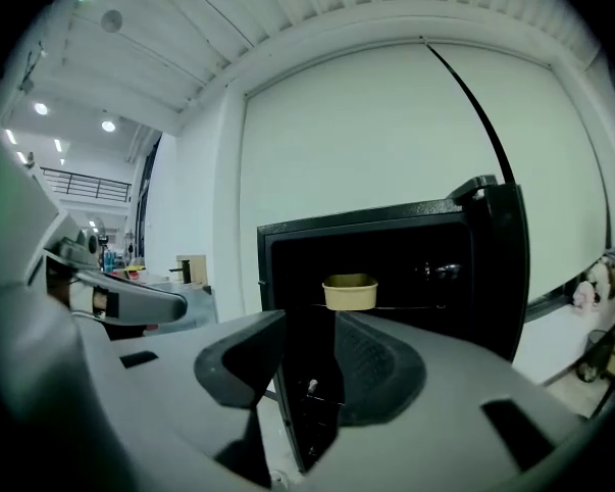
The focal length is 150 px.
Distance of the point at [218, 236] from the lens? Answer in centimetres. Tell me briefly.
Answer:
99.2 cm from the camera.
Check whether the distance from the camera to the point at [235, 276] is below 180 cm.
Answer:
Yes.
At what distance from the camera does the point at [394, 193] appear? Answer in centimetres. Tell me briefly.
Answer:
About 67.7 cm.
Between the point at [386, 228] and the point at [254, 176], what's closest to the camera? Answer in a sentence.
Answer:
It looks like the point at [386, 228] is nearer.
